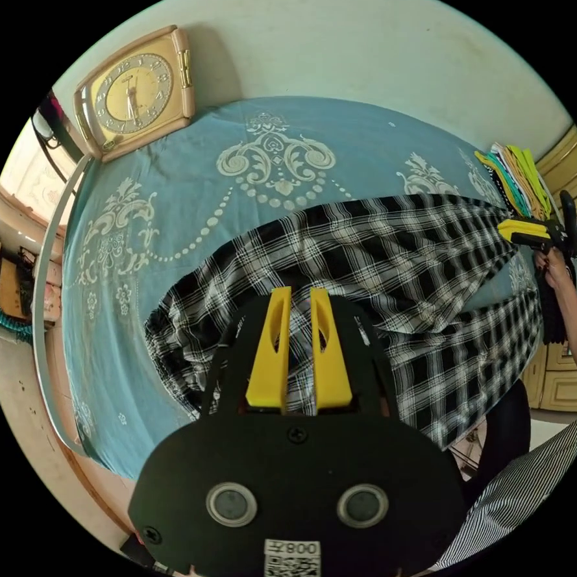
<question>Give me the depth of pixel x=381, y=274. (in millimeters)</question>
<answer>275</answer>
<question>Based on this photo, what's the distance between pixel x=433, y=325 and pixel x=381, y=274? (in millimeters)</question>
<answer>127</answer>
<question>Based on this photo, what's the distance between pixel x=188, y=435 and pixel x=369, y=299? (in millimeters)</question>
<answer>266</answer>
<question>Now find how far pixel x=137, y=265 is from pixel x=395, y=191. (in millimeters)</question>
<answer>535</answer>
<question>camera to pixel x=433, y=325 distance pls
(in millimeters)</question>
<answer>242</answer>
